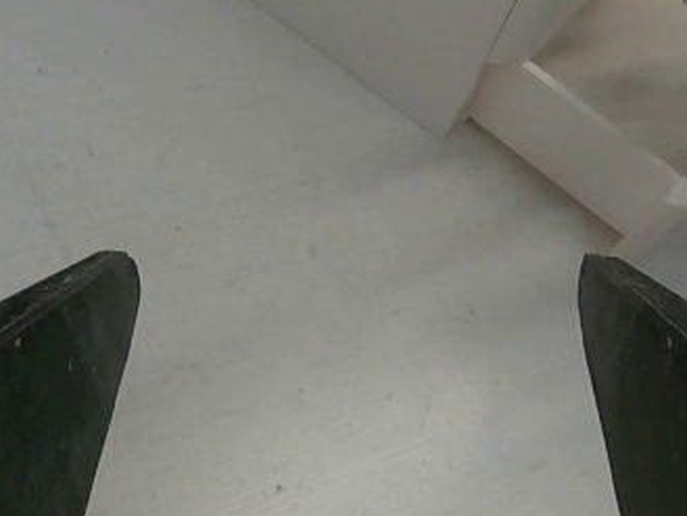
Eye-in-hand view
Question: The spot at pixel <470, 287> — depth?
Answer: 43.8 cm.

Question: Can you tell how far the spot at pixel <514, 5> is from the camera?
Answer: 36.6 cm.

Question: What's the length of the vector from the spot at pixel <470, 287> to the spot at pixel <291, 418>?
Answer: 11.8 cm.

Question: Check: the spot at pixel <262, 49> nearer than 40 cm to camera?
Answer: No.

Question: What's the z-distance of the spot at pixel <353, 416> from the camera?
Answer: 39.9 cm.

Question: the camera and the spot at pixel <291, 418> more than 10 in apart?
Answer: Yes.

